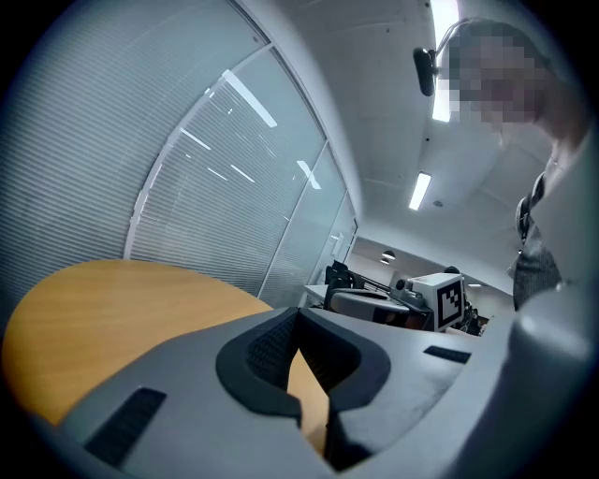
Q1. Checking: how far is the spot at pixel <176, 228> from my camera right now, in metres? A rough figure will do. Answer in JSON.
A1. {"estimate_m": 0.63}

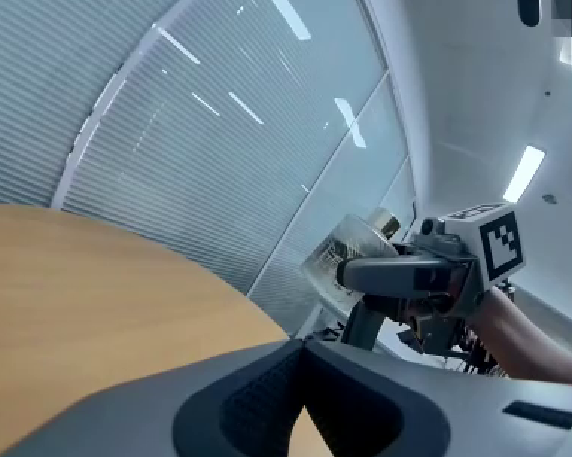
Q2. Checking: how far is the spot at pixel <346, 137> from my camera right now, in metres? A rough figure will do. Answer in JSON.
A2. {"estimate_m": 1.37}

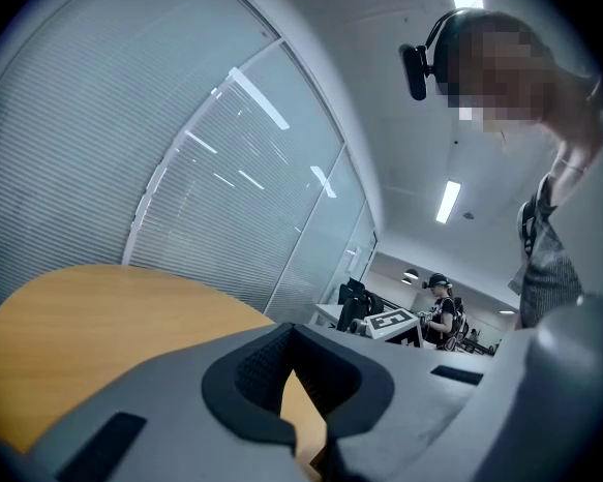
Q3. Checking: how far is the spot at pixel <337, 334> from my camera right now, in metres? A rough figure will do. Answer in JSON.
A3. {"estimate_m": 0.09}

